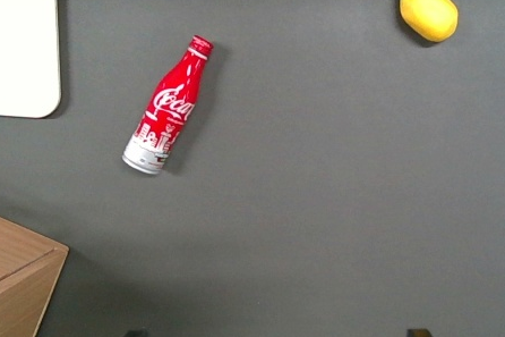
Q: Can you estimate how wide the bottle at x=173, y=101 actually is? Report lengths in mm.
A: 50 mm.
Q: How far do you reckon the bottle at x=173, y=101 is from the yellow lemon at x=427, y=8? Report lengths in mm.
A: 336 mm.
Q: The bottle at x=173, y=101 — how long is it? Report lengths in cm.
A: 18.9 cm.
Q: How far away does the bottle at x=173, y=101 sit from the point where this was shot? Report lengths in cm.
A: 54.9 cm.
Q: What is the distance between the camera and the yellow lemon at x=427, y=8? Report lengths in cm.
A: 53.6 cm.
